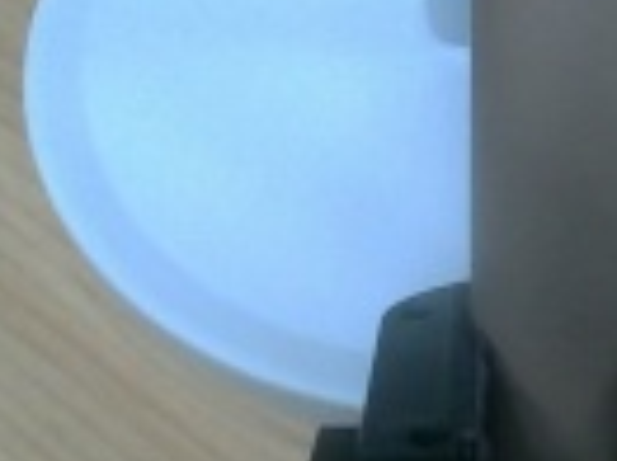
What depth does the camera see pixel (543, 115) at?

0.074 meters.

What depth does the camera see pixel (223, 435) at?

0.208 meters.

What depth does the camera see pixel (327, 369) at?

0.201 meters.

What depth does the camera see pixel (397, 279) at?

0.213 meters.

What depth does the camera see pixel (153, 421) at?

0.211 meters.

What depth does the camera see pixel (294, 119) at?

0.240 meters.

